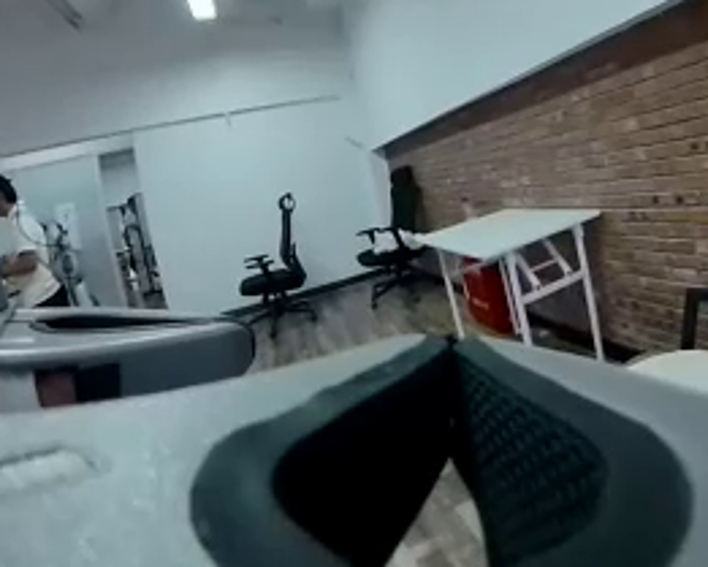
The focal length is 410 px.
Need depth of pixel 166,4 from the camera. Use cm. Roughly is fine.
roughly 366 cm
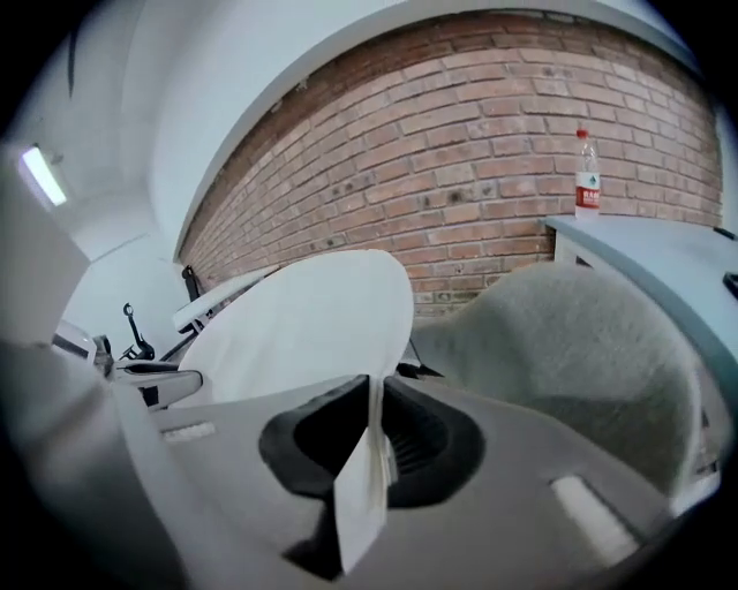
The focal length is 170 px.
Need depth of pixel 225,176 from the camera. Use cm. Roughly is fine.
roughly 77 cm
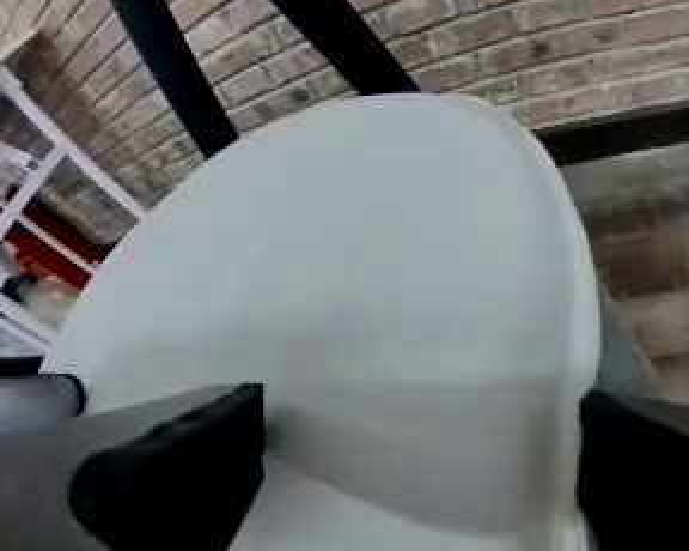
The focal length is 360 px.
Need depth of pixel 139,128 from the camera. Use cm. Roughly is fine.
roughly 80 cm
